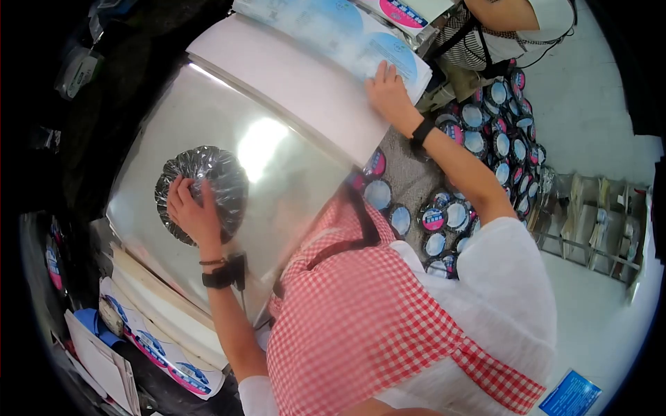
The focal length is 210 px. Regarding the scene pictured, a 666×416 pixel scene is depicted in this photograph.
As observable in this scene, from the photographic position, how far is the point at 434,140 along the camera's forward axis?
12.66 inches

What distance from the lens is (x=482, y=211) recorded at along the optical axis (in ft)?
0.93

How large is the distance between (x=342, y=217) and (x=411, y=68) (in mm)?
366

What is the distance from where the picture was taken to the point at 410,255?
0.35 metres

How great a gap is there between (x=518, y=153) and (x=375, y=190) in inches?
45.91

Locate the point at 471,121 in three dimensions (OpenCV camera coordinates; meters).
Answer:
(0.790, -0.552, 1.059)

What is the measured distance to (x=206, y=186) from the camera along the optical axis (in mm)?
315

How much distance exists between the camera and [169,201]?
0.921 ft

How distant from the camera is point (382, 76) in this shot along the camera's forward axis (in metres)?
0.35

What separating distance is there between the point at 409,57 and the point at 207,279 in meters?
0.61

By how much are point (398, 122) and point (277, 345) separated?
1.300ft

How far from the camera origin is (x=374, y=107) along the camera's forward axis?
0.38 meters

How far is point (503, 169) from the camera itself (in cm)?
114.9

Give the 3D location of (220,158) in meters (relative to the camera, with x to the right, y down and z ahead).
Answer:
(-0.217, -0.094, 0.326)

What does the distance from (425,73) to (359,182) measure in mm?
679

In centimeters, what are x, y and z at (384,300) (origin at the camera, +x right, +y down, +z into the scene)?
(3.9, 8.5, 18.8)

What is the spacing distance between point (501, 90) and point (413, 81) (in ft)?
3.86

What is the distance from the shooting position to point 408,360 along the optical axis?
0.14m

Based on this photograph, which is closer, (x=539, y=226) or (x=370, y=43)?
(x=370, y=43)
